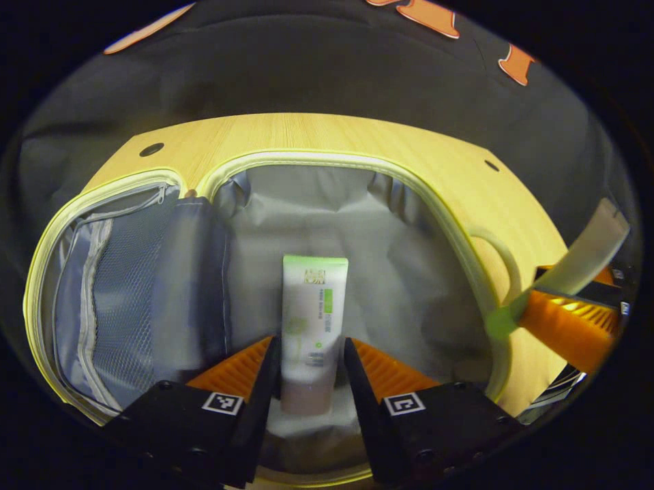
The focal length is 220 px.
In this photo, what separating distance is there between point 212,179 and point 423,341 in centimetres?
24.6

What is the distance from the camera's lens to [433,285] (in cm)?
17.9

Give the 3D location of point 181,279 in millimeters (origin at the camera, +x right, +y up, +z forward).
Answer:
(-86, -23, 107)

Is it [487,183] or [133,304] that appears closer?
[133,304]

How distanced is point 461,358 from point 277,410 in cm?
15.4

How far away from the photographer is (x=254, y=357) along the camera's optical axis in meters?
0.104

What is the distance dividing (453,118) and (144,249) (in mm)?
720

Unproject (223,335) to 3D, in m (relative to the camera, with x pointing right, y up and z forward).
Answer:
(-0.072, -0.072, 0.128)

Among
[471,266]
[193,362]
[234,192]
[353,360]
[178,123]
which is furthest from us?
[178,123]

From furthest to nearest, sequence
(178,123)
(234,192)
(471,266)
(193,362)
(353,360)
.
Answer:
(178,123), (234,192), (471,266), (353,360), (193,362)

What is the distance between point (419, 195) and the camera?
0.200 meters

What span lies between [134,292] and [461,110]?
0.765 metres

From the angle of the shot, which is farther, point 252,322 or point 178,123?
point 178,123

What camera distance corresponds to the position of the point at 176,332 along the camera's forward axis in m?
0.088

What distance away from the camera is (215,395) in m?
0.057

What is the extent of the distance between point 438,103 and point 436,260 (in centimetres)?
50.8

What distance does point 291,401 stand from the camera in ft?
0.353

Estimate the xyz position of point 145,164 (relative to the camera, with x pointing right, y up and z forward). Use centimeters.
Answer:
(-31.3, 16.5, 25.8)

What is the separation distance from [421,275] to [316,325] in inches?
4.54

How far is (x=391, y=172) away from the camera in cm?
20.5

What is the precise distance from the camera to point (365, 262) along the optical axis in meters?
0.202

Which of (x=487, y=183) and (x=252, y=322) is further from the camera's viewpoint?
(x=487, y=183)

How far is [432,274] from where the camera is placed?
0.183 m
